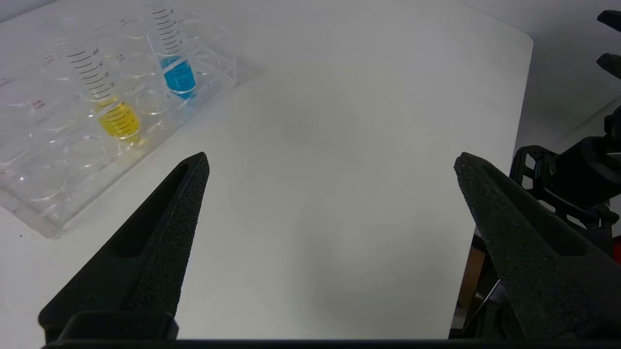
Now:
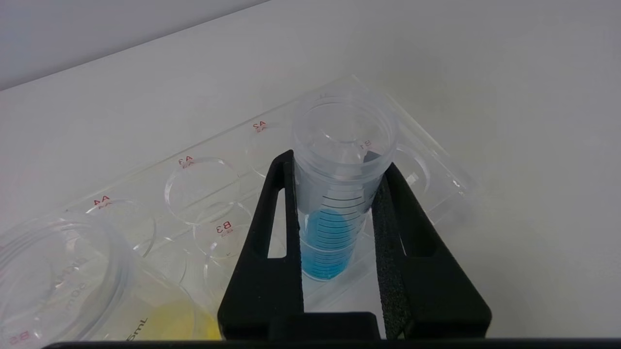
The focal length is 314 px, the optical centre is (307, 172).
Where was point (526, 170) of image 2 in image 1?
[304, 48]
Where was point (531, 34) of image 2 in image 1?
out of view
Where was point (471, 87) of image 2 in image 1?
[269, 14]
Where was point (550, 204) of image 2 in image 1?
[317, 60]
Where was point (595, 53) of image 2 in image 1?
out of view
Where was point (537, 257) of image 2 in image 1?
[312, 81]
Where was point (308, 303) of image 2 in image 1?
[198, 119]
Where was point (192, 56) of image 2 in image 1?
[77, 18]
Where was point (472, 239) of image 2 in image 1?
[279, 80]
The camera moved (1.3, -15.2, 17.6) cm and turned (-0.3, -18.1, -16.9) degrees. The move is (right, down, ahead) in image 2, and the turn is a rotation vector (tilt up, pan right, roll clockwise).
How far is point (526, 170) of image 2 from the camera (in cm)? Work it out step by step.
Match in image 1: (304, 48)
Lens distortion: small
With the camera's turn undone = (304, 48) rotated by (0.3, 18.1, 16.9) degrees = (445, 58)
Shift in y = 58 - 170 = -112 px
Pixels from centre = 58 - 172 = -114 px
Depth = (focal length * move down - pixels from centre * move ahead) / shift = (314 * (-15.2) - (-114) * 17.6) / (-112) = (-4772.8 - (-2006.4)) / (-112) = -2766.4 / (-112) = 24.7 cm
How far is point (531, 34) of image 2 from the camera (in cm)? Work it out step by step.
Match in image 1: out of view, so can't triangulate
Depth by eye ~ 33.1 cm
